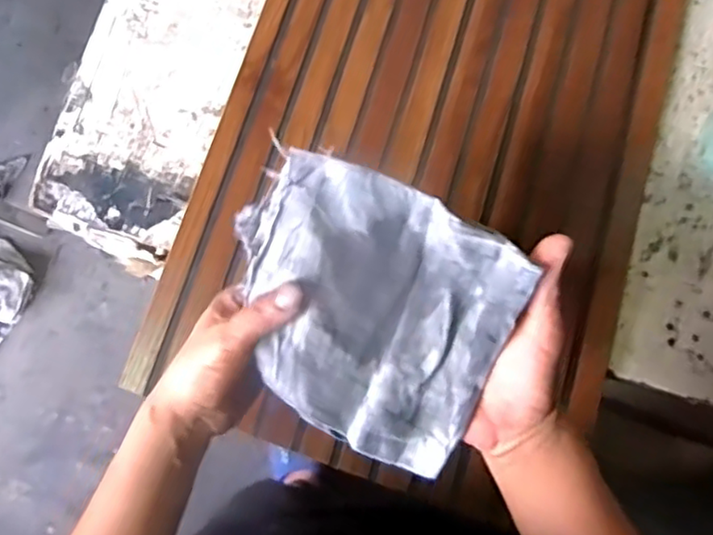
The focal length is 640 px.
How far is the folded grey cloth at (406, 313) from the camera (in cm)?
38.0
